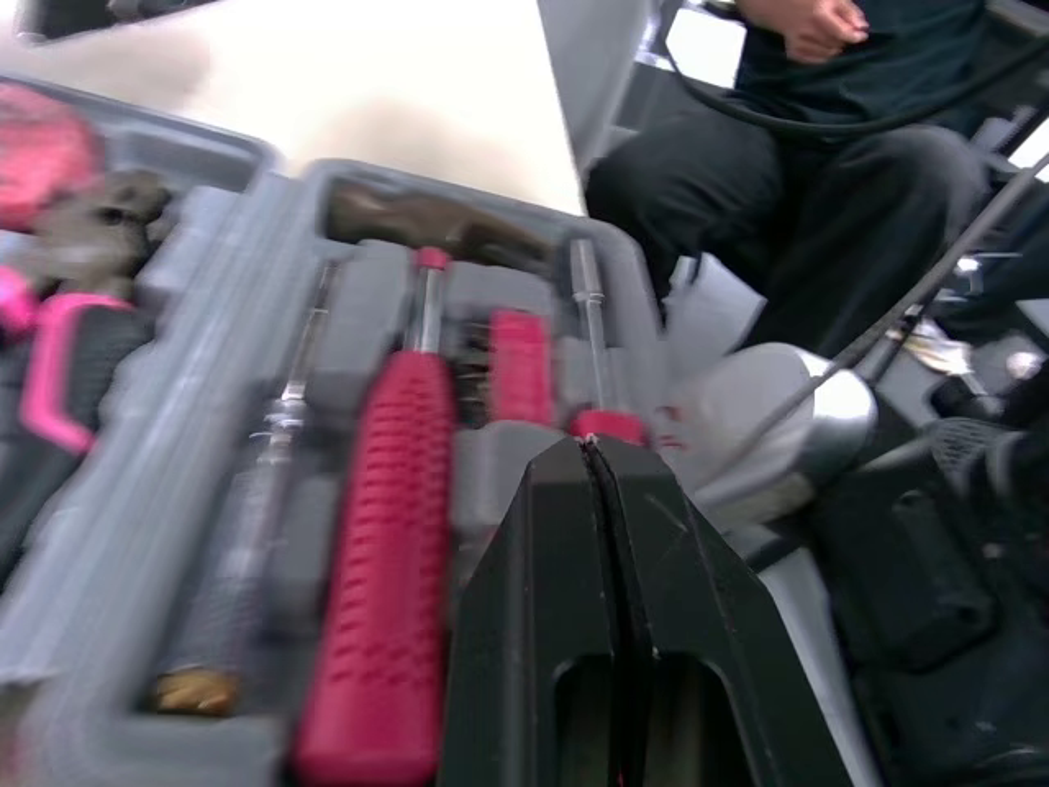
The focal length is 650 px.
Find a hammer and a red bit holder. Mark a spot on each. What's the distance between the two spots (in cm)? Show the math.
Hammer: at (413, 220), depth ≈ 20.3 cm
Red bit holder: at (518, 348), depth ≈ 17.6 cm
Difference in the image plane ≈ 5.4 cm
Depth difference = 20.3 - 17.6 = 2.7 cm
Straight-line distance = √(difference in the image plane² + depth difference²) = √(5.4² + 2.7²) = 6.0 cm
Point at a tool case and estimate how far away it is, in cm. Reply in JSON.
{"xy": [92, 618], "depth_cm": 9.8}
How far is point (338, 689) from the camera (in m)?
0.10
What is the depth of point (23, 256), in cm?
14.6
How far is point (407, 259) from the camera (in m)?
0.19
